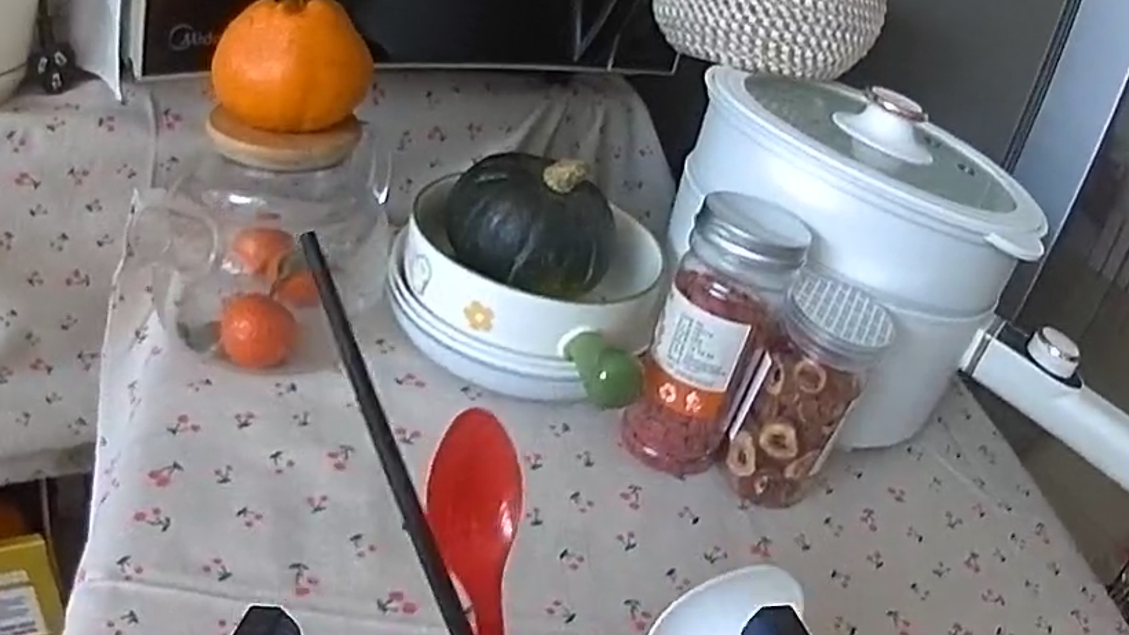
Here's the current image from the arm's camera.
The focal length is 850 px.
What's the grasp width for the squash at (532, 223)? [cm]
Approximately 9.8 centimetres.
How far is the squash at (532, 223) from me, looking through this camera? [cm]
45.1 centimetres or so.
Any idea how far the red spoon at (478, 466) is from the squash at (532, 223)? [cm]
Straight line: 26.0 centimetres.
